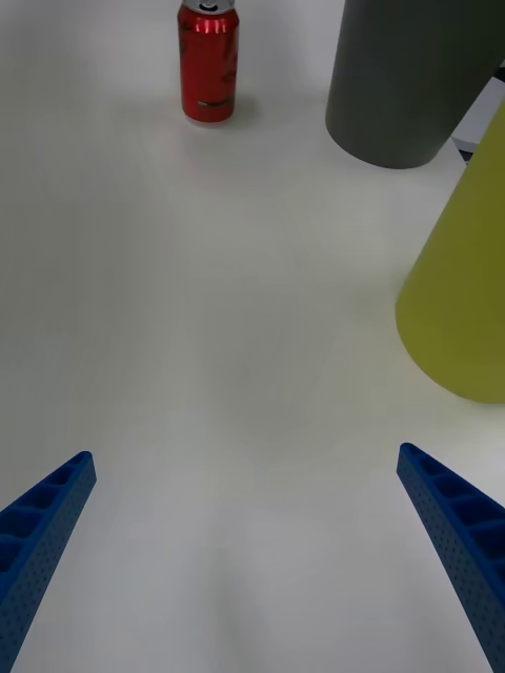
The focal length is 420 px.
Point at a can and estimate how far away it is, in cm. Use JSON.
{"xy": [208, 63], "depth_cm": 43.6}
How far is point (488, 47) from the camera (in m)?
0.378
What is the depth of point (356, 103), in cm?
46.3
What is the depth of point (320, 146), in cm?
51.3
